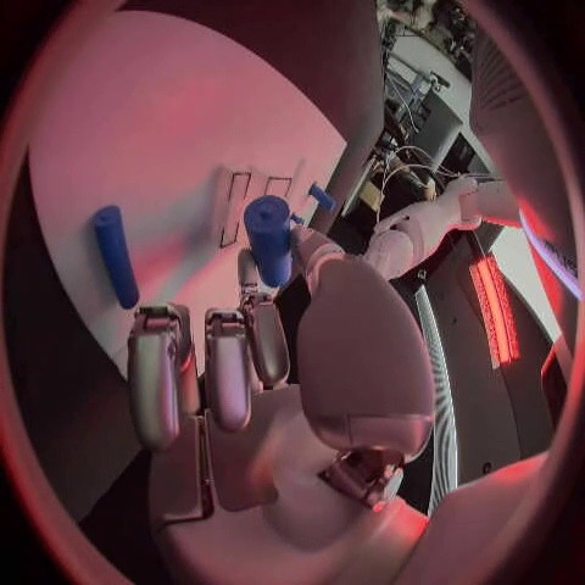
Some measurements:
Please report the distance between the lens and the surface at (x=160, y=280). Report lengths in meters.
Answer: 0.103m
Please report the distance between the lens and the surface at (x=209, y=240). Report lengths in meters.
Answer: 0.129m
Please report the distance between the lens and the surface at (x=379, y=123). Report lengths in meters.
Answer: 0.365m
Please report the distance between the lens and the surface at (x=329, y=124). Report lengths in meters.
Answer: 0.172m
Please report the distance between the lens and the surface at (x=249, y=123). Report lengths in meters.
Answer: 0.091m
